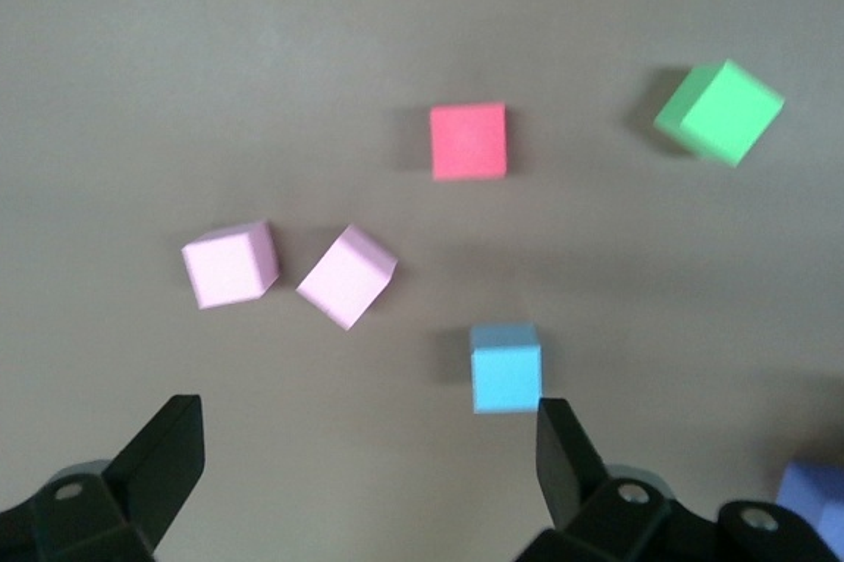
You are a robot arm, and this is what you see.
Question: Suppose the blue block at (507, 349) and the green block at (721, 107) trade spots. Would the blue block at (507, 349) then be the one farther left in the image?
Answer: No

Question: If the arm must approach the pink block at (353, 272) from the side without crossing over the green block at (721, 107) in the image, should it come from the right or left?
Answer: Left

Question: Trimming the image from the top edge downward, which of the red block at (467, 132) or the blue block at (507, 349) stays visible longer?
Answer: The blue block

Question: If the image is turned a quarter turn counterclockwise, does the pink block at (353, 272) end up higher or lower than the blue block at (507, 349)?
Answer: Lower

